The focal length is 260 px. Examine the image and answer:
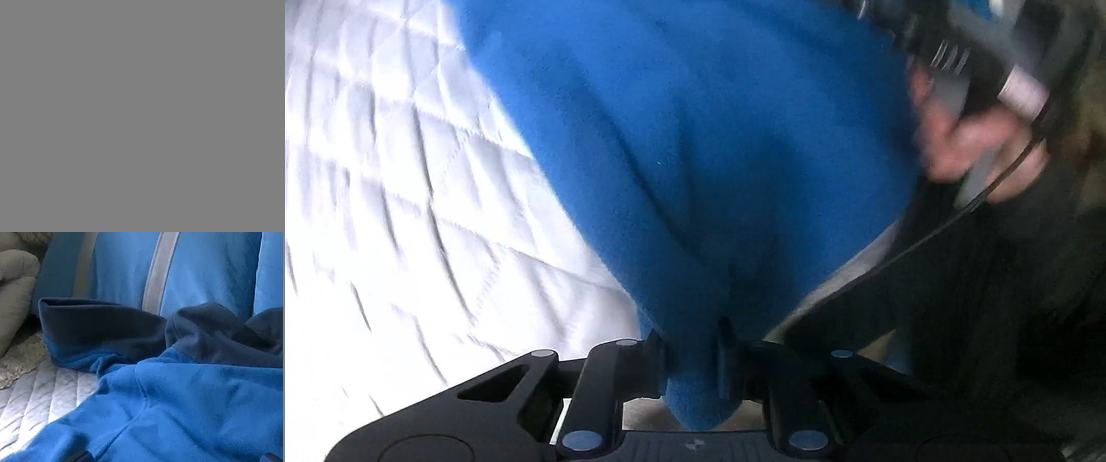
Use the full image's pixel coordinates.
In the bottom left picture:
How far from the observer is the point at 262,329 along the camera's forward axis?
1.301 feet

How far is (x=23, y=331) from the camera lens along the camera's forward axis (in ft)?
2.254

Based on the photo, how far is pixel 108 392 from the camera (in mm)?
378

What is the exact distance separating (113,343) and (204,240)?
10.71 inches

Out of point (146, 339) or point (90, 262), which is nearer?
point (146, 339)

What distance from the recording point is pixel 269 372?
30.4 centimetres

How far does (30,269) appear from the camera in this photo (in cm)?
64.8

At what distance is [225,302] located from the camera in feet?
1.516

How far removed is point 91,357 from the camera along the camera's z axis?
0.459 m

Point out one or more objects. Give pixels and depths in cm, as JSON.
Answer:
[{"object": "garment", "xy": [215, 407], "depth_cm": 26.4}]

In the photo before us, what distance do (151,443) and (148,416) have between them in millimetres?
47

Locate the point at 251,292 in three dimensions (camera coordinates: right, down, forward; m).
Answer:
(0.203, -0.111, 0.462)

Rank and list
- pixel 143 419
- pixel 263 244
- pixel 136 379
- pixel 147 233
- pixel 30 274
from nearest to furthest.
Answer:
pixel 143 419 < pixel 136 379 < pixel 263 244 < pixel 147 233 < pixel 30 274

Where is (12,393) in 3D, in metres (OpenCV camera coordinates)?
(-0.237, 0.074, 0.432)

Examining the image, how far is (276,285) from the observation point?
0.411 metres

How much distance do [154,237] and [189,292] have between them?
0.497ft

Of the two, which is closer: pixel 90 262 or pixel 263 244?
pixel 263 244

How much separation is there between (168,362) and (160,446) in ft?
0.479
